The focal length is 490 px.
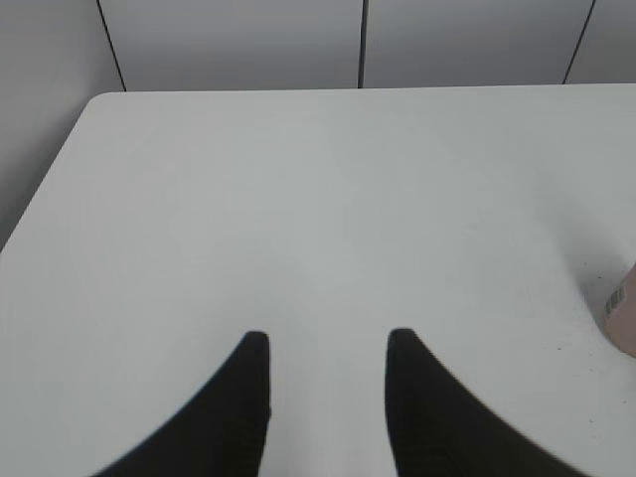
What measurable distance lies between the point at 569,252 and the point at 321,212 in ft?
0.822

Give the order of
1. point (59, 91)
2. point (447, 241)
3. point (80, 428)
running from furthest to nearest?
point (59, 91)
point (447, 241)
point (80, 428)

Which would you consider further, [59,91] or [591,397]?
[59,91]

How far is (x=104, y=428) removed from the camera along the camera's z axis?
0.358 meters

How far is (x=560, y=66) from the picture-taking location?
0.844 m

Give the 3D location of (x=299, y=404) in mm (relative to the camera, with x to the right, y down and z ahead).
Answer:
(-14, 138, 370)

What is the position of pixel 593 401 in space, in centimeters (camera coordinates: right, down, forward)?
(20.8, 13.5, 37.2)

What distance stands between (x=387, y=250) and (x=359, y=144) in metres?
0.187

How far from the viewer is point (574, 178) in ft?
1.862

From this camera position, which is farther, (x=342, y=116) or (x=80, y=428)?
(x=342, y=116)

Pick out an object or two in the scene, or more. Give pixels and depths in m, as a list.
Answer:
- bottle (625,313): 0.395 m

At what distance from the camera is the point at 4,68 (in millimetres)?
558

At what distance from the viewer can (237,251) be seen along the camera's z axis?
0.486 m

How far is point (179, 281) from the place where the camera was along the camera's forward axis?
0.459 meters

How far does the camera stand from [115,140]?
2.072 ft

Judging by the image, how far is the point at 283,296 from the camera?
44.5 centimetres

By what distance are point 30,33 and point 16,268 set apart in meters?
0.308

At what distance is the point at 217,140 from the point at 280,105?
0.380 feet
